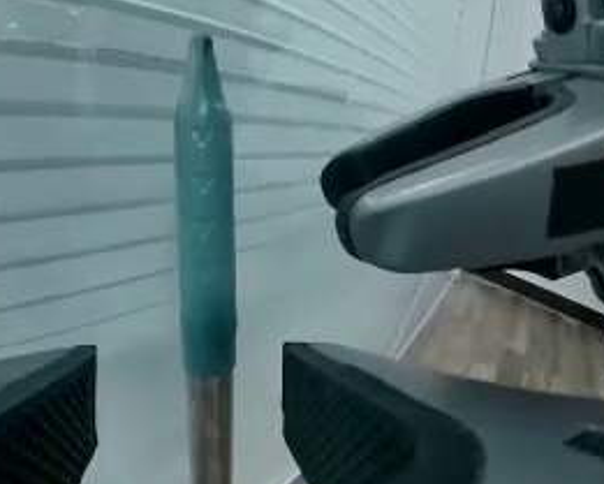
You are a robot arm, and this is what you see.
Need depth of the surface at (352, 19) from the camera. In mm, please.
245 millimeters
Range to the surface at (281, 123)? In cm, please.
21.8 centimeters
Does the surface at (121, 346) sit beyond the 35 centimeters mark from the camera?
no
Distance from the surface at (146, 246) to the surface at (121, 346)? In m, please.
0.064 meters
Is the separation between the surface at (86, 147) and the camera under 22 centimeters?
yes
